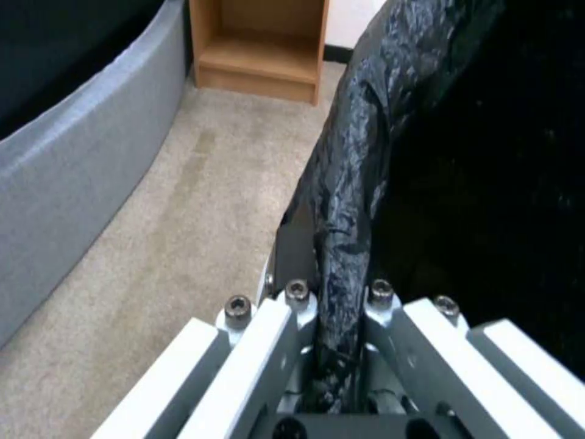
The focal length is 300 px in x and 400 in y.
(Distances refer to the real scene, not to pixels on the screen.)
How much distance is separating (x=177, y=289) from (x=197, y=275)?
0.038 m

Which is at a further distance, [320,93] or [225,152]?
[320,93]

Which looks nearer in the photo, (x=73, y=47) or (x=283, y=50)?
(x=73, y=47)

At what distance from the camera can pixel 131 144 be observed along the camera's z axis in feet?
2.014

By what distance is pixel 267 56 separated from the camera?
990 mm

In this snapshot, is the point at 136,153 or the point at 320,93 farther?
the point at 320,93

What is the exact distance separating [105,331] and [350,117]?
1.618ft

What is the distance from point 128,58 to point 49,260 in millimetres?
331

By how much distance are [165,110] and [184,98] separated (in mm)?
159

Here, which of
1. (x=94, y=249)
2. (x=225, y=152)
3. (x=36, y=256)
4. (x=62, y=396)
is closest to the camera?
(x=62, y=396)

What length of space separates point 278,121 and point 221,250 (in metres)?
0.411

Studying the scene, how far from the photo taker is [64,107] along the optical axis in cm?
48.1

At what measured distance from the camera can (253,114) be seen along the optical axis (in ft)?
2.917

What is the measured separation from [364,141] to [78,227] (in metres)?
0.569

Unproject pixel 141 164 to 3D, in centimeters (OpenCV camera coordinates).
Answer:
(-33.4, -9.0, 66.0)

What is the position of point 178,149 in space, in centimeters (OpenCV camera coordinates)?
(-28.5, -13.2, 74.8)

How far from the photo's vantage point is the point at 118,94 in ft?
1.834

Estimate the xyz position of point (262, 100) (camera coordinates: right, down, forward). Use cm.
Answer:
(-9.5, -28.2, 94.5)

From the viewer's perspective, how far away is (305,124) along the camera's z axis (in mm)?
885

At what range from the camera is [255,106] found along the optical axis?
3.002ft

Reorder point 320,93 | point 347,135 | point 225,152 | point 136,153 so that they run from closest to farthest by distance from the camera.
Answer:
point 347,135
point 136,153
point 225,152
point 320,93

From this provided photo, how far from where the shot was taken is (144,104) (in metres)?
0.644

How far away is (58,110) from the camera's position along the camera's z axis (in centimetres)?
47.3
